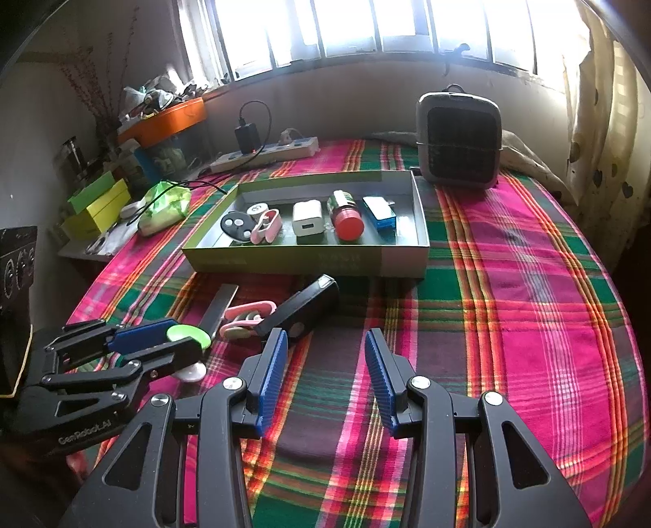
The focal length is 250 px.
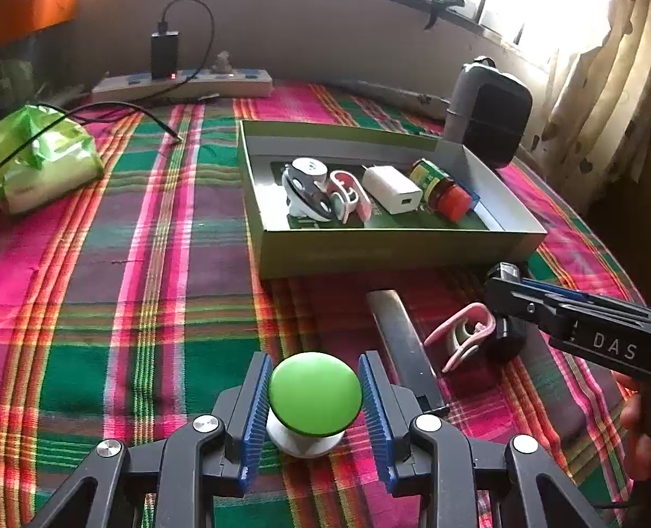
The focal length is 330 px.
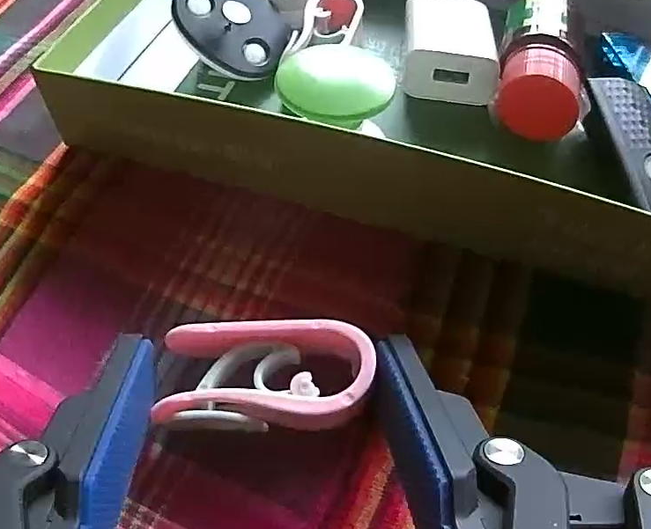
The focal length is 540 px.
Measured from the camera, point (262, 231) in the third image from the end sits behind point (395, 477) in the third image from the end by 16.8 centimetres.
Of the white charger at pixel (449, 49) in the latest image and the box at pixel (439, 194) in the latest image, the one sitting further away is the white charger.
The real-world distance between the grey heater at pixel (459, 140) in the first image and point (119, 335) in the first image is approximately 39.4 centimetres.
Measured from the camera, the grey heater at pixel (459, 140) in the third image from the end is 24.8 centimetres away.
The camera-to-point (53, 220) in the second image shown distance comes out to 17.6 centimetres.
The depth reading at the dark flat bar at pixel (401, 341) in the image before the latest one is 16.1 centimetres.
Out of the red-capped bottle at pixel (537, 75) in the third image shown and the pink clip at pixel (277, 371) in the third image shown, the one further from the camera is the red-capped bottle.
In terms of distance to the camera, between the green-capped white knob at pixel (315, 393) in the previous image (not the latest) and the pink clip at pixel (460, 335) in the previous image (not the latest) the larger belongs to the pink clip.
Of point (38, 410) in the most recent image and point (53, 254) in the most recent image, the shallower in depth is point (38, 410) in the most recent image.
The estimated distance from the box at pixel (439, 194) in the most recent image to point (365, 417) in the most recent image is 5.7 centimetres.
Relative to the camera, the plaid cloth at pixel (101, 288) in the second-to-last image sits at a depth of 15.1 centimetres.
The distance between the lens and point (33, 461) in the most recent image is 7.0 centimetres.
